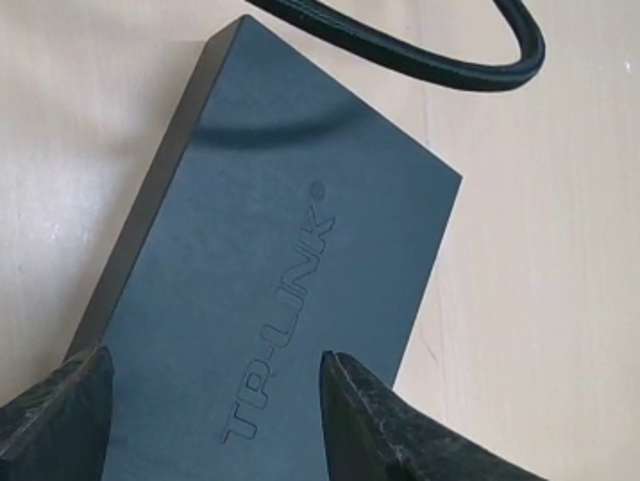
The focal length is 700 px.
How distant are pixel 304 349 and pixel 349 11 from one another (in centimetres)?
12.7

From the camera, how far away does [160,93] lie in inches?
8.49

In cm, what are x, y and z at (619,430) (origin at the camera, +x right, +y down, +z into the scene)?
(14.1, 9.0, 34.0)

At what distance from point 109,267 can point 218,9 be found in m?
0.09

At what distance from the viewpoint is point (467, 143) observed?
293mm

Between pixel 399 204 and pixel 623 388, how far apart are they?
178 millimetres

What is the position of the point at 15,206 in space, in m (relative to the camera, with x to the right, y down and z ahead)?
(-0.085, -0.010, 0.187)

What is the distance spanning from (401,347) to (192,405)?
0.253 ft

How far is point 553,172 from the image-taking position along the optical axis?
32.3 centimetres

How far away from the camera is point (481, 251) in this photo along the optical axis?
0.964 feet

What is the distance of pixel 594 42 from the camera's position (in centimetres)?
34.7

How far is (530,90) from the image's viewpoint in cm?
31.7

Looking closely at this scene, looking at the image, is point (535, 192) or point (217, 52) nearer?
point (217, 52)

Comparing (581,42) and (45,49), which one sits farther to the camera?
(581,42)

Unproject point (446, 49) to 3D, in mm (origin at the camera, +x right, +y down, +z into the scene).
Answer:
(49, -75, 290)

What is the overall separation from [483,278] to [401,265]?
0.229 feet

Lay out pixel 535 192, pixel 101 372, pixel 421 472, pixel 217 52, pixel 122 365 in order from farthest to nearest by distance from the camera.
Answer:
pixel 535 192
pixel 217 52
pixel 122 365
pixel 101 372
pixel 421 472

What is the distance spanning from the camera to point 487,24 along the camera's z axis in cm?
30.5

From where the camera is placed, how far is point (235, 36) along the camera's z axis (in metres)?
0.21

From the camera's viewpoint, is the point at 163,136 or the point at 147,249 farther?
the point at 163,136

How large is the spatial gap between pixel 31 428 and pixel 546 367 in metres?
0.26

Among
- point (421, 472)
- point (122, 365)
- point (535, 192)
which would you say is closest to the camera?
point (421, 472)

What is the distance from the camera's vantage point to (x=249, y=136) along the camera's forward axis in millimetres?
206
